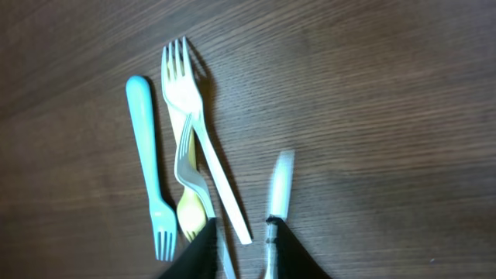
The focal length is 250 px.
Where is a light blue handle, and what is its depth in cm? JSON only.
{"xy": [138, 93], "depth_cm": 19.7}
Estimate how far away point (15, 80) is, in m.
0.249
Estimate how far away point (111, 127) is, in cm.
22.4
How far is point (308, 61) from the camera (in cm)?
16.3
